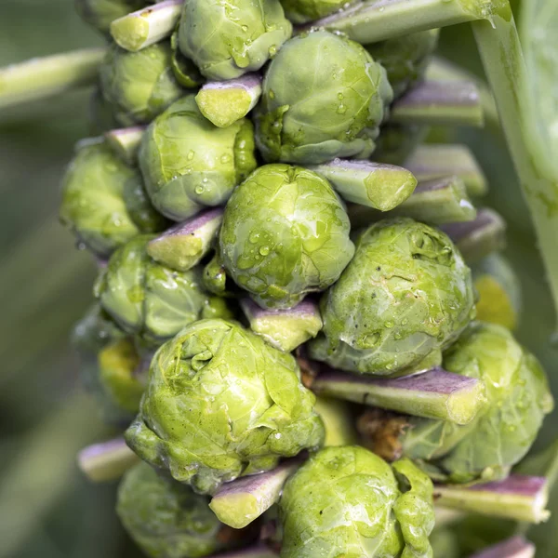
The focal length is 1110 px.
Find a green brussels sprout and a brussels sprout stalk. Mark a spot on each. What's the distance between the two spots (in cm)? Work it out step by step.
Green brussels sprout: at (222, 407), depth ~ 22.2 cm
Brussels sprout stalk: at (408, 393), depth ~ 23.8 cm
Offset in the image plane ~ 3.9 cm
Depth offset = 23.8 - 22.2 = 1.6 cm
Straight-line distance = sqrt(offset in the image plane**2 + depth offset**2) = sqrt(3.9**2 + 1.6**2) = 4.2 cm
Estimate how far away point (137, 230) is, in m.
0.263
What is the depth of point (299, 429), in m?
0.232
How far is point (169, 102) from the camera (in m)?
0.251
